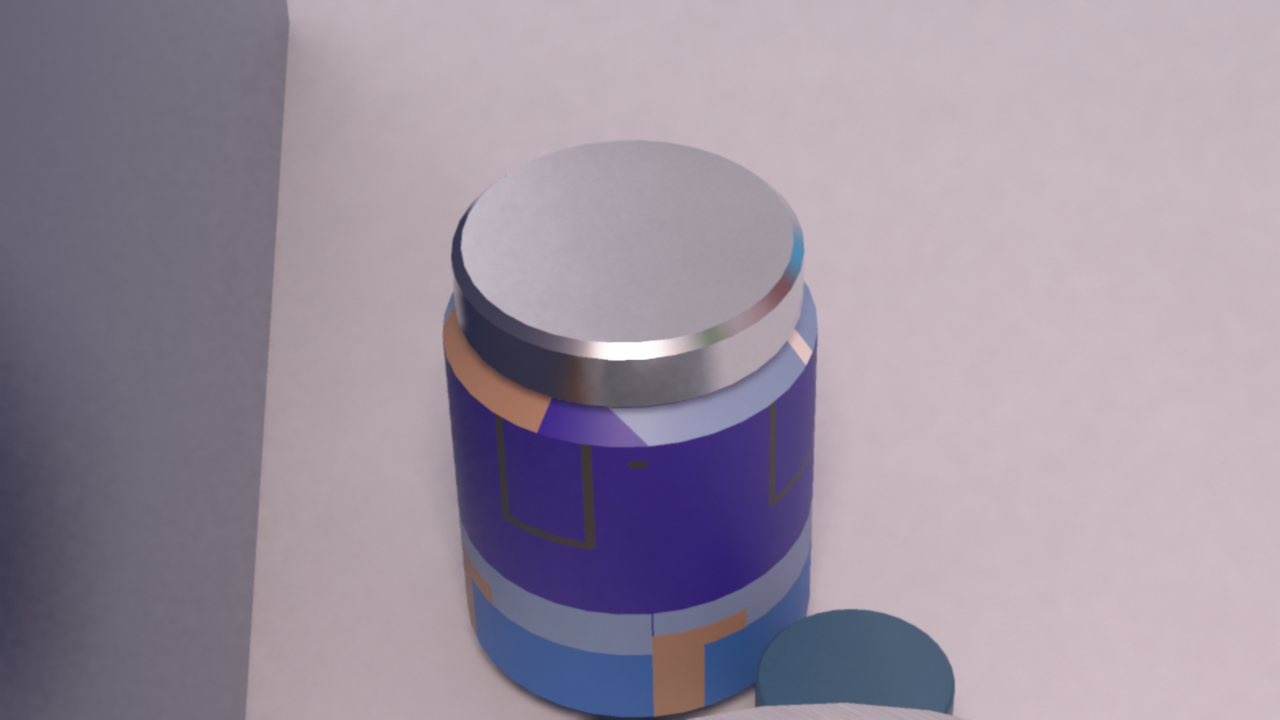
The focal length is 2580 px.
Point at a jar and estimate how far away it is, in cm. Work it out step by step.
Position in the image: (632, 424)
Endpoints: (451, 428), (814, 428)
Apparent size = 814 - 451 = 363 px
Real size: about 6.8 cm
Depth = focal length * real size / apparent size = 2580 * 6.8 / 363 = 48.3 cm
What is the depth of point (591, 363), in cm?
45.0
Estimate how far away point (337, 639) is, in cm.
53.0
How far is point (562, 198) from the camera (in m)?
0.482
